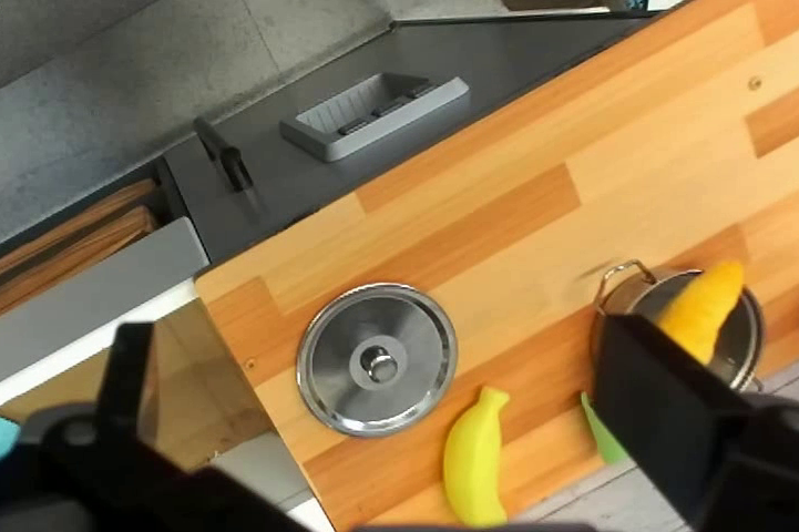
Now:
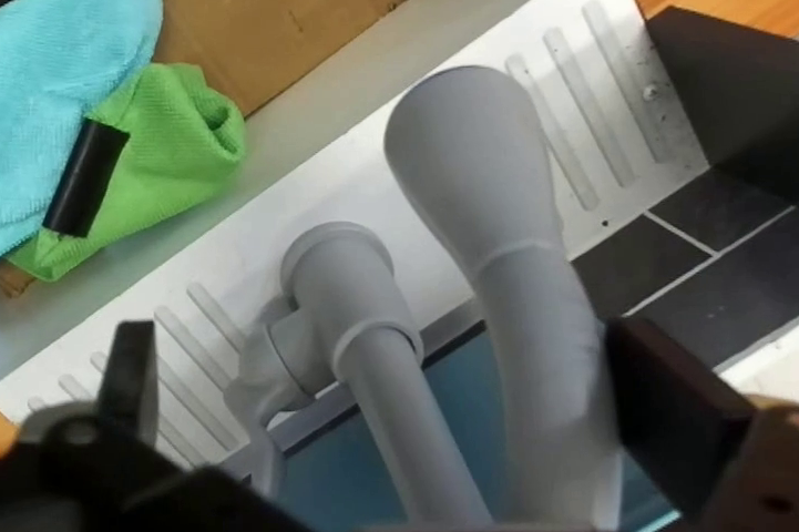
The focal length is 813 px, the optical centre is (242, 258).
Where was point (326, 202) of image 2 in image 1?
out of view
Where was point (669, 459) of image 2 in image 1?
on the gripper
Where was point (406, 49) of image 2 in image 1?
hidden
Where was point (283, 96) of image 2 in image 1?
hidden
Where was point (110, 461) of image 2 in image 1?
on the gripper
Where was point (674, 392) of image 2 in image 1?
on the gripper
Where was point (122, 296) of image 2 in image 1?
out of view
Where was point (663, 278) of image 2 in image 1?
out of view
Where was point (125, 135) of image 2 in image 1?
out of view
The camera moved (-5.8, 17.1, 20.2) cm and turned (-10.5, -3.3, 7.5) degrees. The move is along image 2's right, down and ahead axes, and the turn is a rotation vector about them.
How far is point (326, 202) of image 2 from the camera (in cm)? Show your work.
Match in image 1: out of view, so can't triangulate
Depth by eye ≈ 35.2 cm
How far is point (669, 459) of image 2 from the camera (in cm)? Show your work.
Match in image 1: it moves with the camera, so can't triangulate
Depth by eye ≈ 13.5 cm
